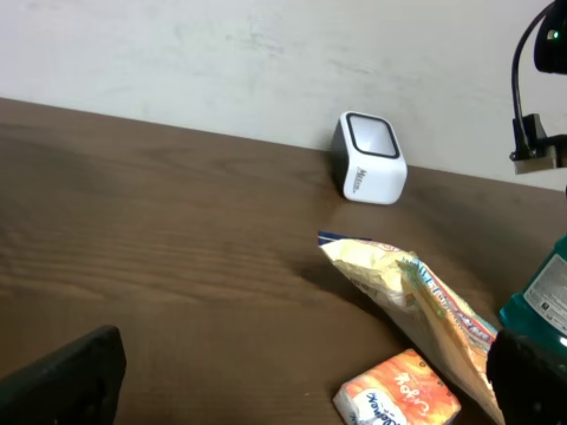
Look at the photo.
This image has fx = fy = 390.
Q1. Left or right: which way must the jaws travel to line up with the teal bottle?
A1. Right for the teal bottle.

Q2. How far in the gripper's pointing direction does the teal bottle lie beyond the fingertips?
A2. 0.193 metres more.

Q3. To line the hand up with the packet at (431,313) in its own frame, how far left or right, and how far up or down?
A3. The gripper should go 0.094 metres right and 0.117 metres down.

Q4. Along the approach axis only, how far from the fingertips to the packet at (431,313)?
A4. 0.149 metres from the fingertips.

